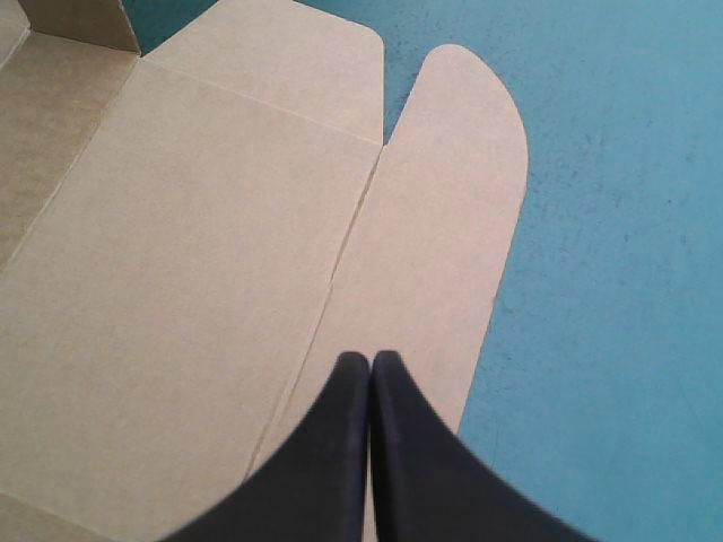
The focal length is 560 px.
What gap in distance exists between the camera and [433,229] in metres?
0.361

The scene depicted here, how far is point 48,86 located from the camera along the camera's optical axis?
14.97 inches

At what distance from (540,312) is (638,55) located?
227 millimetres

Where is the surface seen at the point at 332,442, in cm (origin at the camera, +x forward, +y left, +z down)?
(8.3, 0.4, 2.9)

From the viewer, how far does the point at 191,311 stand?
1.066 feet

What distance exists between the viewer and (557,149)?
0.394 m

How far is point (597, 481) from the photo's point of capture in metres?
0.311

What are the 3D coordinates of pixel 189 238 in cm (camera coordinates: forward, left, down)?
(34.3, 10.5, -0.4)

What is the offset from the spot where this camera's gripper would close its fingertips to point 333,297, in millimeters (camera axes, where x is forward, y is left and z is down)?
(214, 17, 0)

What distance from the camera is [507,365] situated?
0.334 m

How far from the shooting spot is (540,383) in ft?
1.085

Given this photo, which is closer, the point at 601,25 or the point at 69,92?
the point at 69,92

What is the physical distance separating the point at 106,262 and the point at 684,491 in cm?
35.3

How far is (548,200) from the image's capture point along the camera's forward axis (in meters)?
0.378

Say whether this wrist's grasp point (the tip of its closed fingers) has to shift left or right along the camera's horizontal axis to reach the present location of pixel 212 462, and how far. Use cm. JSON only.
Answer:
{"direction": "left", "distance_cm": 7.8}

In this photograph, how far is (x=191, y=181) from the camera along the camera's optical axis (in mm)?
359

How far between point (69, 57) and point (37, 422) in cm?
24.6

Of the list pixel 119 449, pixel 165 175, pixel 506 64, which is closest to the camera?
pixel 119 449

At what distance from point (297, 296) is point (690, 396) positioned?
0.785ft

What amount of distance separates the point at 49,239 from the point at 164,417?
0.131 metres

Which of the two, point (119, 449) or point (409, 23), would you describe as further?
point (409, 23)

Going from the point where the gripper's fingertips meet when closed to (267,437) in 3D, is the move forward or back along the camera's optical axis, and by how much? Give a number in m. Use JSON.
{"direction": "forward", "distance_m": 0.178}

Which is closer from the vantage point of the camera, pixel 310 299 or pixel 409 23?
pixel 310 299

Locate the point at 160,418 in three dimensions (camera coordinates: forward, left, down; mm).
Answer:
(300, 106, 93)

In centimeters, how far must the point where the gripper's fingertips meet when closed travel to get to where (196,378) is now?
21.3

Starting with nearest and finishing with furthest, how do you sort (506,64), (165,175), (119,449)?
(119,449) → (165,175) → (506,64)

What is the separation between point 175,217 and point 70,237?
6.1 cm
